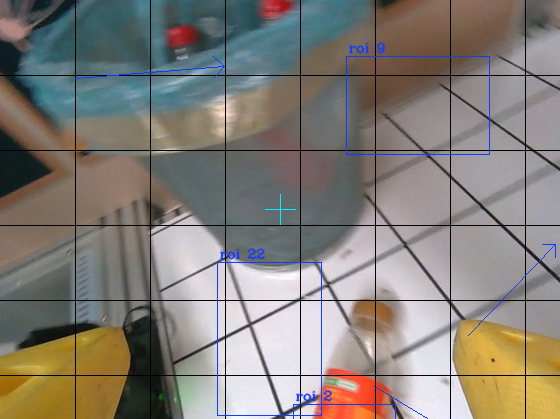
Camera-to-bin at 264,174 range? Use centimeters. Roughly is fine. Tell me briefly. That's 28 centimetres.
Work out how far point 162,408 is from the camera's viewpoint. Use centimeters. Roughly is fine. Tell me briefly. Looks like 36 centimetres.
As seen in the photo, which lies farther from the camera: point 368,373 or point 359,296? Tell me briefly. Probably point 359,296.
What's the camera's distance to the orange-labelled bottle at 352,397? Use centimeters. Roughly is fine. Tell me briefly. Estimated at 28 centimetres.
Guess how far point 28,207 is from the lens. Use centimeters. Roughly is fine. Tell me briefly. Around 52 centimetres.
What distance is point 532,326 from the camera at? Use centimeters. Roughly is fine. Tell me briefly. 32 centimetres.
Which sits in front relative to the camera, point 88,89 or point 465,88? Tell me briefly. Point 88,89 is nearer.
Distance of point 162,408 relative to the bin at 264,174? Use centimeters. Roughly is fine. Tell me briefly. Best guess: 28 centimetres.
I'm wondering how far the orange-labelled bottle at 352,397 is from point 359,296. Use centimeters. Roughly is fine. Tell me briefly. About 12 centimetres.
